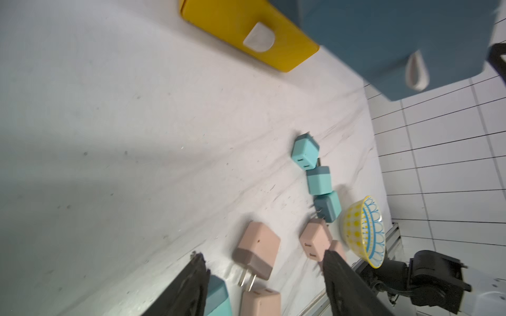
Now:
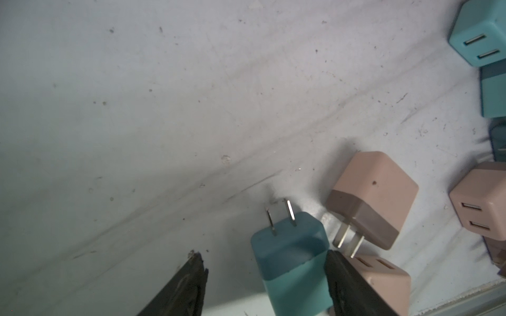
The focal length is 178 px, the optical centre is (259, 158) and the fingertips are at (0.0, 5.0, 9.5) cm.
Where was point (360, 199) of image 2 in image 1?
[252, 252]
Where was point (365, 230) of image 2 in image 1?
[255, 271]
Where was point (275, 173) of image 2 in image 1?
[201, 243]
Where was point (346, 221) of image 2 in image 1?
[245, 267]
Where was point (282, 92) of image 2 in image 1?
[207, 189]
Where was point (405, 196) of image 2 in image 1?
[274, 246]
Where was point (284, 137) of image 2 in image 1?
[208, 217]
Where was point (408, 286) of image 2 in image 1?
[279, 300]
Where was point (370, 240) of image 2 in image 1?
[258, 276]
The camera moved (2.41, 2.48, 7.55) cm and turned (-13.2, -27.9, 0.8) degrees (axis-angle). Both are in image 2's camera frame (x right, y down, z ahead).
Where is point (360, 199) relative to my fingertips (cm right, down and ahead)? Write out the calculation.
Match in image 1: (252, 252)
Lens distortion: small
Corrected for the turn = (252, 252) rotated by (13.2, 27.9, -0.8) degrees = (342, 210)
Disparity in x = 342 - 360 = -18 px
Pixels from centre = 342 - 259 = 83 px
Depth = (focal length * move right - pixels from centre * move ahead) / disparity = (178 * 2.41 - 83 * 7.55) / (-18) = (428.98 - 626.65) / (-18) = -197.67 / (-18) = 11.0 cm
Right of the camera = (x - centre x) * depth / focal length = (360 - 259) * 11.0 / 178 = 6.2 cm
Down from the camera = (y - centre y) * depth / focal length = (199 - 158) * 11.0 / 178 = 2.5 cm
Offset = (right, down, depth) - fingertips = (6.2, 2.5, 11.0) - (0.0, 5.0, 9.5) = (6.2, -2.5, 1.5) cm
Would closing now pinch that exact spot? no
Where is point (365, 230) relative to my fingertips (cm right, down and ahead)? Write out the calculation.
Match in image 1: (255, 271)
Lens distortion: small
Corrected for the turn = (255, 271) rotated by (13.2, 27.9, -0.8) degrees = (345, 228)
Disparity in x = 345 - 365 = -20 px
Pixels from centre = 345 - 259 = 86 px
Depth = (focal length * move right - pixels from centre * move ahead) / disparity = (178 * 2.41 - 86 * 7.55) / (-20) = (428.98 - 649.3) / (-20) = -220.32 / (-20) = 11.0 cm
Right of the camera: about 6.5 cm
Down from the camera: about 4.2 cm
Offset = (right, down, depth) - fingertips = (6.5, 4.2, 11.0) - (0.0, 5.0, 9.5) = (6.5, -0.8, 1.5) cm
Would closing now pinch that exact spot? no
